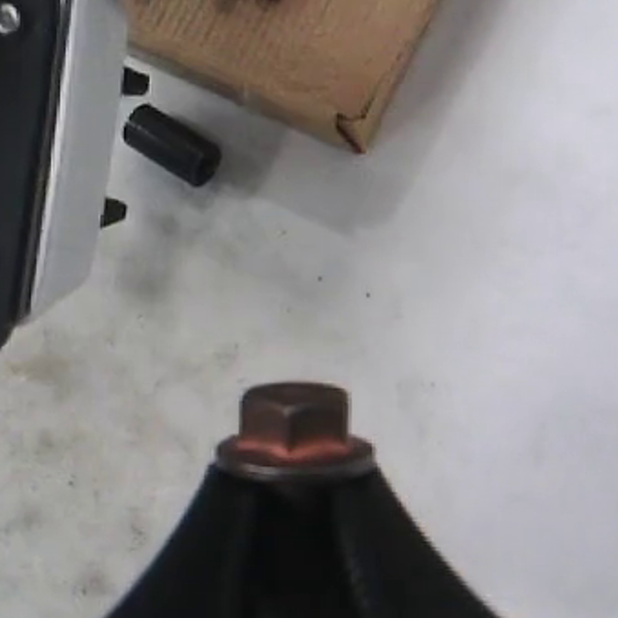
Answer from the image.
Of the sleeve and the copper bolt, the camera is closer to the copper bolt.
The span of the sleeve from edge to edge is 2 cm.
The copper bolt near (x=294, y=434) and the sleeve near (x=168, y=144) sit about 23 cm from each other.
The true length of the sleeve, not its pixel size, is 4 cm.
